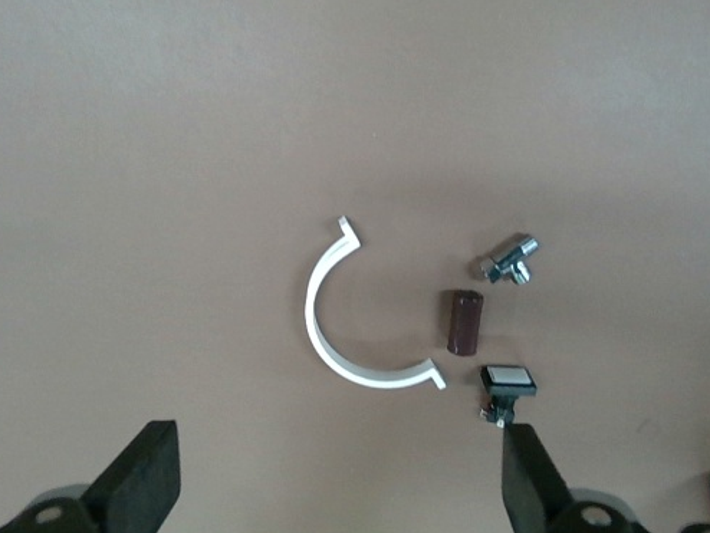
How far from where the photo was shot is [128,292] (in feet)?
1.784

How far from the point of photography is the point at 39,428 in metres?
0.580

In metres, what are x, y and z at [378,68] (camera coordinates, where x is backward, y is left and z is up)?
(-0.496, -0.022, 0.180)

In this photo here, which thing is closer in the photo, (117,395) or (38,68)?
(38,68)

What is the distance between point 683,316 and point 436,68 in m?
0.374

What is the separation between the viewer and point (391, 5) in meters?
0.481

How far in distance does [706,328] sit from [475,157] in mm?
324

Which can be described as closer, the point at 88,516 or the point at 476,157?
the point at 88,516

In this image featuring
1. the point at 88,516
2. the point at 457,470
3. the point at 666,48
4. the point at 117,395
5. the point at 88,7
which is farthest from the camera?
the point at 457,470

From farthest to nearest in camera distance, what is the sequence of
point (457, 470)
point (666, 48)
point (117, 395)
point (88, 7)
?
1. point (457, 470)
2. point (117, 395)
3. point (666, 48)
4. point (88, 7)

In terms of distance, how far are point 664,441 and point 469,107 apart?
1.459 ft

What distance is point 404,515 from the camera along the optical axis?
63.4 cm

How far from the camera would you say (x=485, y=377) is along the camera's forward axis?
0.576 metres

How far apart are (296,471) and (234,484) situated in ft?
0.221

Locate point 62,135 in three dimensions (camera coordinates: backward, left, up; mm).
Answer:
(-500, 261, 117)

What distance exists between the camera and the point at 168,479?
0.497ft

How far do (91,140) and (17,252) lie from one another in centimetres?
12.9

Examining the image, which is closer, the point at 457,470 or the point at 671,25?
the point at 671,25

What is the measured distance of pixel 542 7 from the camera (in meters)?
0.488

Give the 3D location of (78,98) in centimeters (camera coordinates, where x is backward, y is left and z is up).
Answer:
(-49.1, 24.4, 14.9)

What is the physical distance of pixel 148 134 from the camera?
50.3 cm

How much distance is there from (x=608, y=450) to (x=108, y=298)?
56.0 centimetres

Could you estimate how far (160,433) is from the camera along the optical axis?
0.149 m
